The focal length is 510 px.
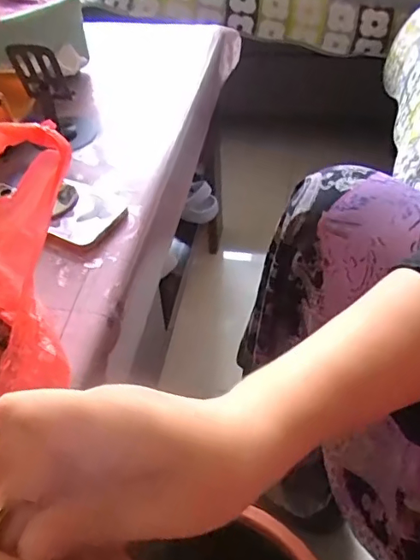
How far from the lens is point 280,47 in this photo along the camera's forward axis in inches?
46.49

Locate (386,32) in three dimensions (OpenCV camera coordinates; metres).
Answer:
(0.391, -0.551, 1.118)

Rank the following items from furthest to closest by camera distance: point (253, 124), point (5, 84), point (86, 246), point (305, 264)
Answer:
1. point (253, 124)
2. point (5, 84)
3. point (86, 246)
4. point (305, 264)

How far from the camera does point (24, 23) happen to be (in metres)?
0.677

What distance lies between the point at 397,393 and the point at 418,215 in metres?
0.159

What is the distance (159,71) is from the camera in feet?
3.262

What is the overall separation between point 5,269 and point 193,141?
47.6cm

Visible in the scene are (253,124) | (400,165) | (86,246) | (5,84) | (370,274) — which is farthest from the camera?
(253,124)

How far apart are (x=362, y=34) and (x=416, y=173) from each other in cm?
54.7

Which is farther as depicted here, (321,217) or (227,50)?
(227,50)

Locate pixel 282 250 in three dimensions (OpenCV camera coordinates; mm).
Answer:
(62, -25, 439)

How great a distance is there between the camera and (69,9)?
710 mm

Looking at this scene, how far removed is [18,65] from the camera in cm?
57.9

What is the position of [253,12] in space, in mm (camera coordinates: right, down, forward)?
(102, -626, 1169)

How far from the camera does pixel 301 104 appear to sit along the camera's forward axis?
1.315m

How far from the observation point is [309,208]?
40.7 cm

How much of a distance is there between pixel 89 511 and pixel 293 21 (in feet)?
3.912

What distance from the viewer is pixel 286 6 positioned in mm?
1131

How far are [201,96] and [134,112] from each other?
0.338 meters

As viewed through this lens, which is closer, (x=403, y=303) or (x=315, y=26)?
(x=403, y=303)

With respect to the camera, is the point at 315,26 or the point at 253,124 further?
the point at 253,124

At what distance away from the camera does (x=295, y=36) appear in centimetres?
115.7

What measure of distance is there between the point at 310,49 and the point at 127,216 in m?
0.842
